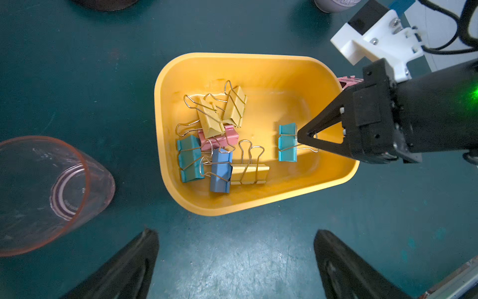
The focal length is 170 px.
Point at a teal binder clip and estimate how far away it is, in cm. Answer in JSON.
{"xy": [287, 130], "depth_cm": 25.3}
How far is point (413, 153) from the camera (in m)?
0.130
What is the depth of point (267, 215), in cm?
23.3
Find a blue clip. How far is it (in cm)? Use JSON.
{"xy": [190, 157], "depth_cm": 20.3}
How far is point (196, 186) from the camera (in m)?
0.213
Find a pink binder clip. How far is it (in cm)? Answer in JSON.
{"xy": [218, 140], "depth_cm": 21.6}
